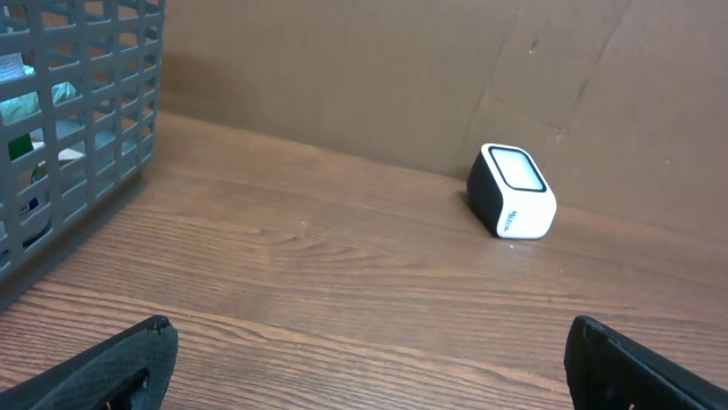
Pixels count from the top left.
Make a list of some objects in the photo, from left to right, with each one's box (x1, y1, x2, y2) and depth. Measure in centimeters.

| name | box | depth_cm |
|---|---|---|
| gray plastic basket | [0, 0, 165, 290] | 26.0 |
| black and white cube | [466, 144, 556, 239] | 47.8 |

